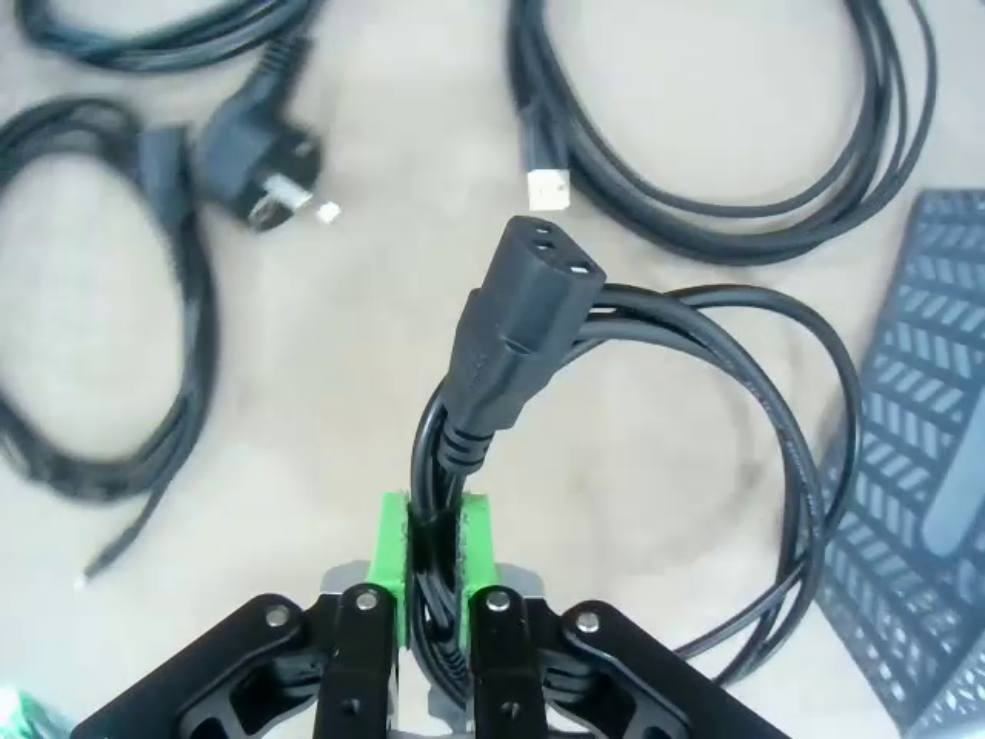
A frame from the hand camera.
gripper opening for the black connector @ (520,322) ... 0.021 meters.
